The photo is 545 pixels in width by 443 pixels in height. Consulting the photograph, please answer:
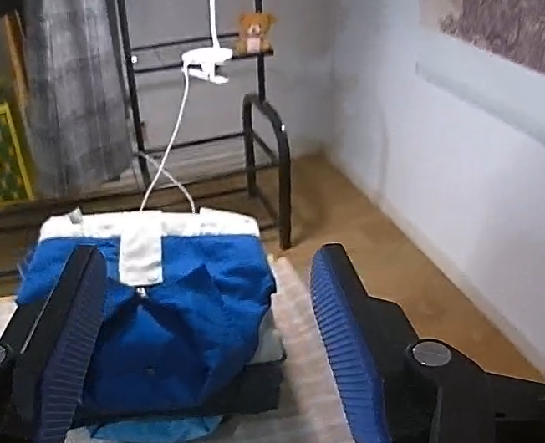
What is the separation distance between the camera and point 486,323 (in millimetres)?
1234

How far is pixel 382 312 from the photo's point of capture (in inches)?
4.22

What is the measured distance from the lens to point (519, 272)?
109.9 cm

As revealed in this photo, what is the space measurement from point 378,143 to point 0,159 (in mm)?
1147

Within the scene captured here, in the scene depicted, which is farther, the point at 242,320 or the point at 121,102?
the point at 121,102

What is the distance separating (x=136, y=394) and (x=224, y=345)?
0.12m

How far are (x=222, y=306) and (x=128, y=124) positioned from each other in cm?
76.6

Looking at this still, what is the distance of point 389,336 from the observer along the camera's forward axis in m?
0.10

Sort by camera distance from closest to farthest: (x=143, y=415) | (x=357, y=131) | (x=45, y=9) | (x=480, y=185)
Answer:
(x=143, y=415)
(x=45, y=9)
(x=480, y=185)
(x=357, y=131)

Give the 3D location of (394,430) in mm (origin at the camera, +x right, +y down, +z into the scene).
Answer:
(21, 37, 82)

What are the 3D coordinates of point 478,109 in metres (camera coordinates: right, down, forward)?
(0.486, -0.240, 1.111)

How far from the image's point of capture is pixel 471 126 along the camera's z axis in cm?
115.2

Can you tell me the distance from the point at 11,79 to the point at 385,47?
1.08 meters

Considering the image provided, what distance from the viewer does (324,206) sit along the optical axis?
1759 millimetres

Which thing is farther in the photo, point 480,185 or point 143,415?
point 480,185

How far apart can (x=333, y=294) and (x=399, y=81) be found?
1423 mm

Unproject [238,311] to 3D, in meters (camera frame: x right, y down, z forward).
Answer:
(-0.039, 0.110, 0.620)

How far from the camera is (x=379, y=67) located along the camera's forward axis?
1515 millimetres

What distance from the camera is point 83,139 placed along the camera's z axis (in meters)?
1.10

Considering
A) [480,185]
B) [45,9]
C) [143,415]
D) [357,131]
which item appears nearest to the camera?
[143,415]

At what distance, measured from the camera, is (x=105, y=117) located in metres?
1.15

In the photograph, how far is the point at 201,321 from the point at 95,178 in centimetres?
70.0
